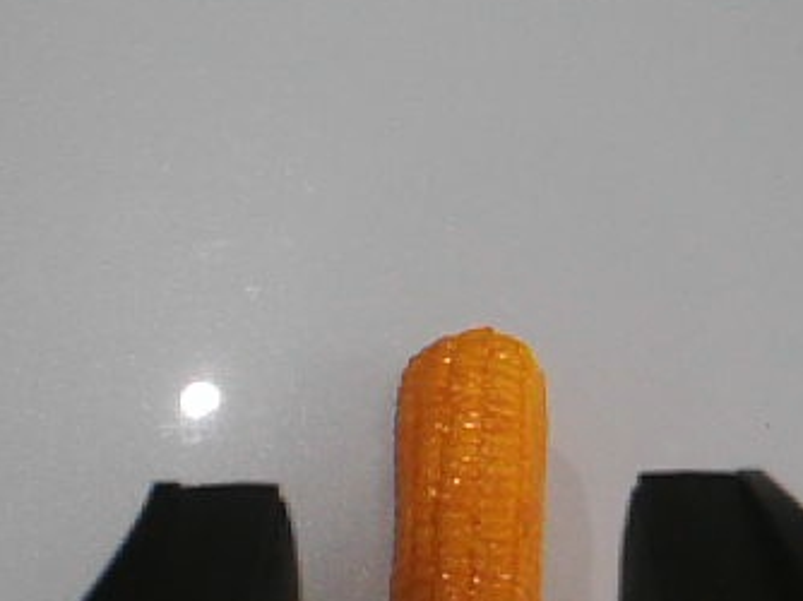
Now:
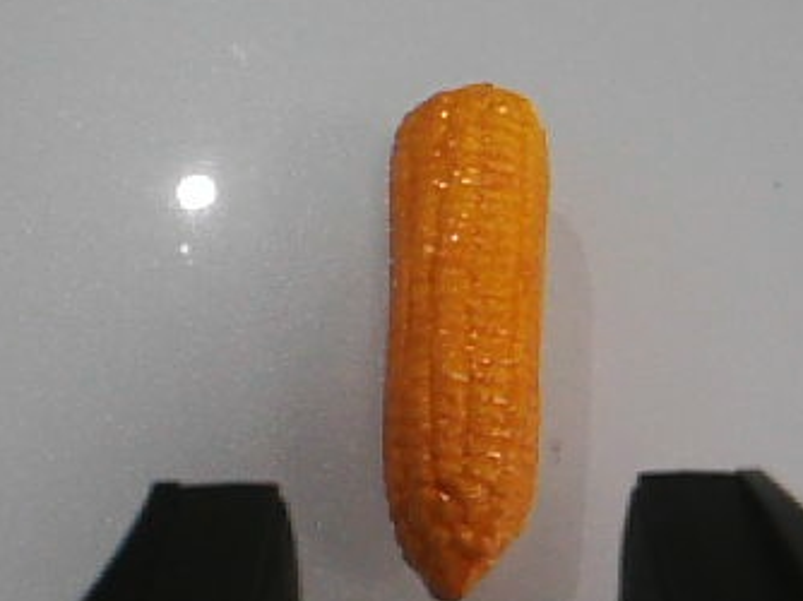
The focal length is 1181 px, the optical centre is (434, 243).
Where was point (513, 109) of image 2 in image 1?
[512, 355]
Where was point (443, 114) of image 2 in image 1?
[446, 359]
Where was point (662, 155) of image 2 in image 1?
[655, 396]
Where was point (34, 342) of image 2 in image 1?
[46, 582]
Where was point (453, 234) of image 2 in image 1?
[455, 477]
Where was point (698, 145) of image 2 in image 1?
[689, 387]
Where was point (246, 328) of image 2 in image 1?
hidden
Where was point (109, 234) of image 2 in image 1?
[123, 472]
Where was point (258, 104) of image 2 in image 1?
[271, 345]
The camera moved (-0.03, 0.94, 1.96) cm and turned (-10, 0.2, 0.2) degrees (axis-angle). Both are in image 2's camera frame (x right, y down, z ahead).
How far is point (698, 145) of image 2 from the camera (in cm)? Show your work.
Same point in image 1: (689, 387)
Lens distortion: small
Corrected for the turn = (689, 387) rotated by (10, -0.2, -0.2) degrees = (683, 179)
Shift in y = 179 - 145 = 34 px
Pixels from centre = 179 - 243 = -64 px
Depth = (focal length * move down - pixels from centre * move ahead) / shift = (1181 * 0.94 - (-64) * 1.96) / 34 = (1110.14 - (-125.44)) / 34 = 1235.58 / 34 = 36.3 cm
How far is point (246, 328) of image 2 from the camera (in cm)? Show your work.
Same point in image 1: hidden, so can't triangulate
Estimated depth: about 33.7 cm
